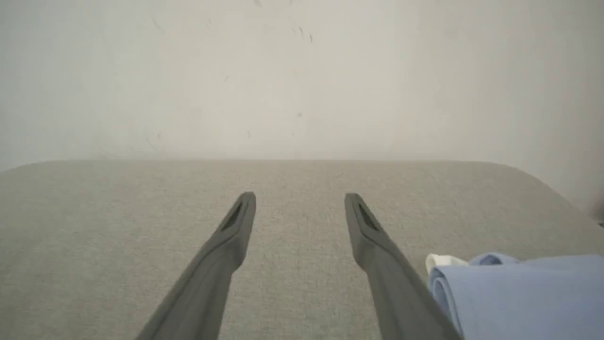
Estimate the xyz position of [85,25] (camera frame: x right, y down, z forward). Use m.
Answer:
(-0.441, -0.294, 0.452)

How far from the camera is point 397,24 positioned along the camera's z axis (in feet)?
1.382

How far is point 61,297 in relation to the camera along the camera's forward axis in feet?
0.667

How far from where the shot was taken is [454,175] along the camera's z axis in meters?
0.391

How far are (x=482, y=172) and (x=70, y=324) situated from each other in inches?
22.76

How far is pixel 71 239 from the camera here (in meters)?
0.262

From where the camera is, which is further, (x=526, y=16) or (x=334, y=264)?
(x=526, y=16)

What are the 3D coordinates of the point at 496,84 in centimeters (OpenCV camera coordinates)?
(40.8, -17.8, 47.3)

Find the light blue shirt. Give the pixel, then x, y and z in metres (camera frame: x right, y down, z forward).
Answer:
(519,292), at (0.134, 0.075, 0.136)

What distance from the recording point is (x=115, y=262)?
0.234 meters

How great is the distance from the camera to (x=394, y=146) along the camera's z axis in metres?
0.577

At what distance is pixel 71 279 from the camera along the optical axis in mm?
218

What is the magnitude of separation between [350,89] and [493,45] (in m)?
0.279

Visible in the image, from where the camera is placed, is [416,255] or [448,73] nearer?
[416,255]

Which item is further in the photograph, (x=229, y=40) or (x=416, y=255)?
(x=229, y=40)

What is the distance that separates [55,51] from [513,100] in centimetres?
101.1

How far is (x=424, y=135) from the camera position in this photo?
1.823ft

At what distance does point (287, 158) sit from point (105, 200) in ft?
1.262
